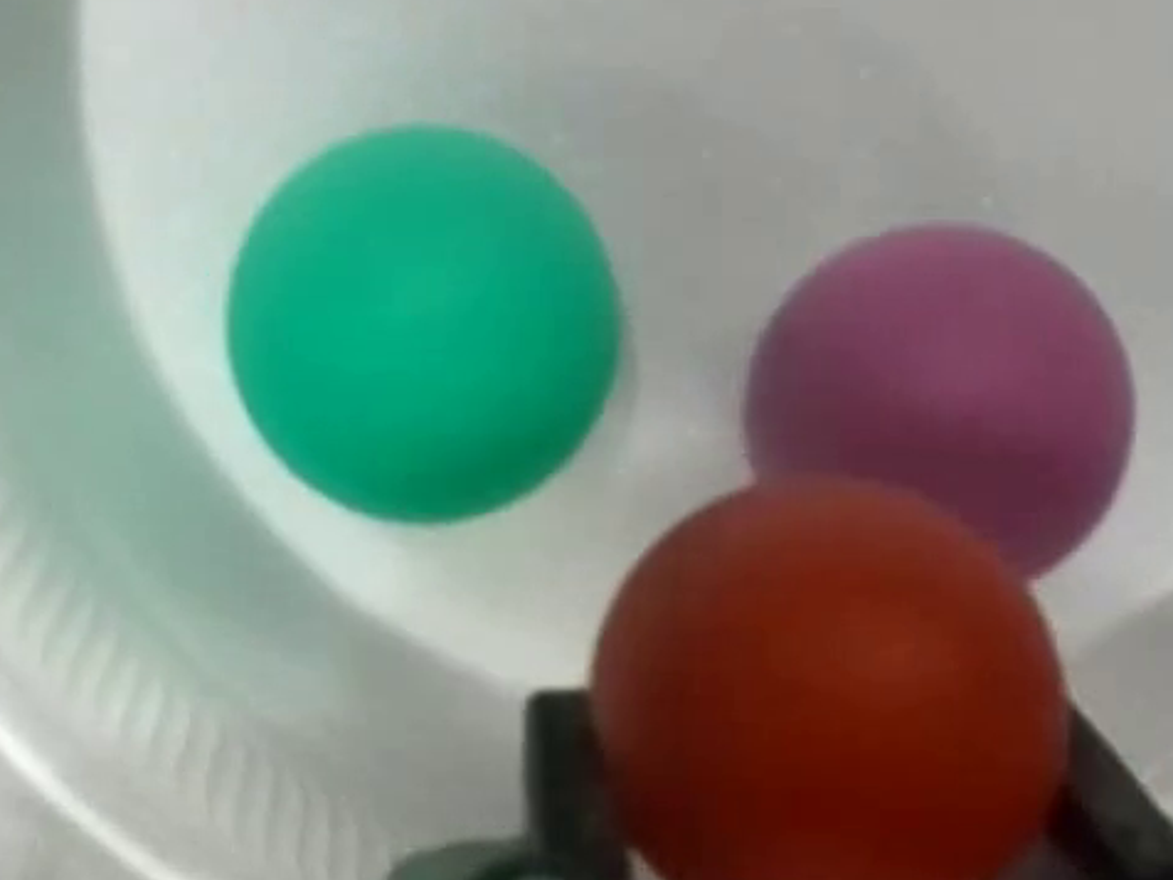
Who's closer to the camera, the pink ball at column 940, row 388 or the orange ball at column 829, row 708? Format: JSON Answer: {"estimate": "orange ball"}
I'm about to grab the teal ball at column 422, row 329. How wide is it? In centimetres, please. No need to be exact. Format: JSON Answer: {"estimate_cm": 4}
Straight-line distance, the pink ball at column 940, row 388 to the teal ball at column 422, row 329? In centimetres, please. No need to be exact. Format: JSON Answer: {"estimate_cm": 5}
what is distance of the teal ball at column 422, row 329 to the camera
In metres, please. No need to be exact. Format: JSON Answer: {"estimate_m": 0.17}
